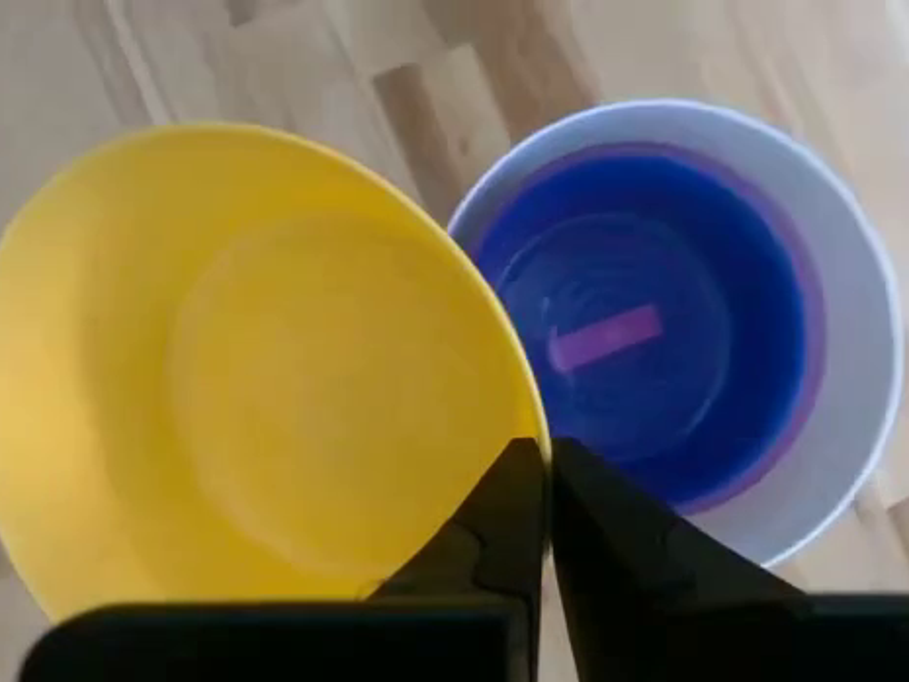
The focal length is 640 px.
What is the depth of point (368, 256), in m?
0.13
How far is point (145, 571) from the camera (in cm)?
14.3
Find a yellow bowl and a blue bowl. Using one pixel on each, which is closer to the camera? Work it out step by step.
Yellow bowl: pixel (251, 387), depth ≈ 14.9 cm
Blue bowl: pixel (632, 260), depth ≈ 24.3 cm
Depths: 14.9 < 24.3
Answer: yellow bowl
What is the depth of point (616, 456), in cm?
23.5
